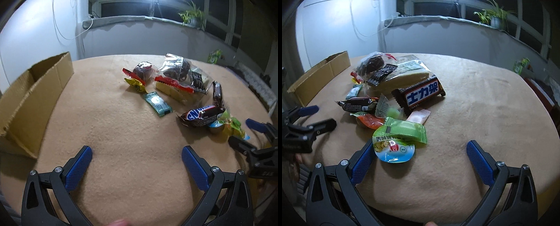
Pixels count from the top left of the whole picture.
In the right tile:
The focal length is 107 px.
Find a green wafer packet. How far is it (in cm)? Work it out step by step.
Pixel: (403, 130)
Opposite edges: (384, 125), (426, 134)
Span in pixels = √((426 - 384)² + (134 - 125)²) = 43 px
Physical span ≈ 4.5 cm
Depth = focal length × physical span / span in pixels = 107 × 4.5 / 43 = 11.2 cm
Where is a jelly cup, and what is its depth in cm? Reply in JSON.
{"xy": [393, 149], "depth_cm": 8.6}
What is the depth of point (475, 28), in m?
0.503
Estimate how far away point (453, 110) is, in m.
0.147
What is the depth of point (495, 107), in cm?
15.1
